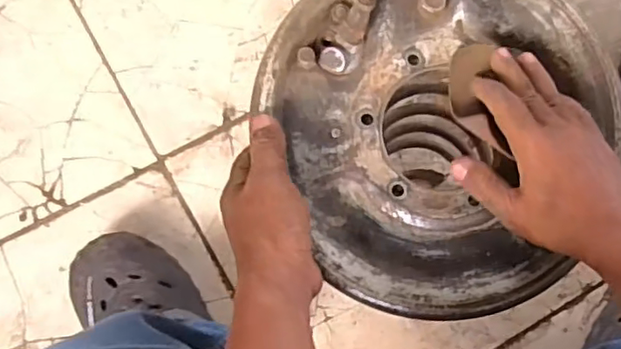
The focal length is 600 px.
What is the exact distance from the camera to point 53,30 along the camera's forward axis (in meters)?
0.851

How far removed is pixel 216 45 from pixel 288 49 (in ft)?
1.290

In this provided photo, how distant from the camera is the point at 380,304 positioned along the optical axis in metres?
0.417

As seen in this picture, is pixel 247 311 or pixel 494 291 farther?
pixel 494 291

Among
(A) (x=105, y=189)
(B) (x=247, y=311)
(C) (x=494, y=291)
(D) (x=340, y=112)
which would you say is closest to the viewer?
(B) (x=247, y=311)

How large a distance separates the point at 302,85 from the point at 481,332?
0.397 metres

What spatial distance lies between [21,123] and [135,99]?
0.131 meters

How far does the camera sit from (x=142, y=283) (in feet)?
2.255

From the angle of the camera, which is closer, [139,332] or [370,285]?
[370,285]

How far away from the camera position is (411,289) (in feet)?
1.374

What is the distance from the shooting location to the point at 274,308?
1.192ft

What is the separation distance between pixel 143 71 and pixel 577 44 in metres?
0.561

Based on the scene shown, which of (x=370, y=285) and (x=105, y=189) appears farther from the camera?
(x=105, y=189)

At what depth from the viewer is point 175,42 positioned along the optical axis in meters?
0.833

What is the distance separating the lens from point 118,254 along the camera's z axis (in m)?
0.700

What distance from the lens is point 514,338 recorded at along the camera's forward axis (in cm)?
68.1

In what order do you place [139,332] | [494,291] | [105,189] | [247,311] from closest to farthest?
1. [247,311]
2. [494,291]
3. [139,332]
4. [105,189]

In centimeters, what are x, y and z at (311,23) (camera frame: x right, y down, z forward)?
(0.5, -10.7, 45.7)

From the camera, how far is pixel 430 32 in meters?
0.450

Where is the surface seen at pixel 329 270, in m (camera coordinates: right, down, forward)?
(0.015, 0.068, 0.425)

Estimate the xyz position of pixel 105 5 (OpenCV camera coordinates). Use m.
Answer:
(-0.245, -0.208, 0.853)

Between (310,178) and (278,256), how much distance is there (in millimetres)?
81

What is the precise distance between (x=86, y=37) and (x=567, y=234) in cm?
68.3
